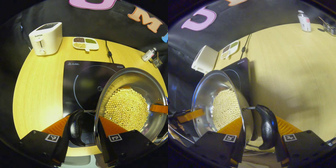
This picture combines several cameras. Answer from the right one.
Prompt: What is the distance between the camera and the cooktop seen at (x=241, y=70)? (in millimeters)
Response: About 277 millimeters from the camera.

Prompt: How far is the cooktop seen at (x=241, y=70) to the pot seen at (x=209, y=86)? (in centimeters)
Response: About 13.7 centimeters, straight-line.

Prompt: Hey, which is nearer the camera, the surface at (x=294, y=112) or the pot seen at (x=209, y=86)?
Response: It looks like the surface at (x=294, y=112) is nearer.

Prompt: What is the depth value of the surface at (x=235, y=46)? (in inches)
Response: 17.5 inches from the camera.

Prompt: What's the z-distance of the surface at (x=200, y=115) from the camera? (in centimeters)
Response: About 21.2 centimeters from the camera.

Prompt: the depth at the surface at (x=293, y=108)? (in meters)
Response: Close to 0.194 meters.

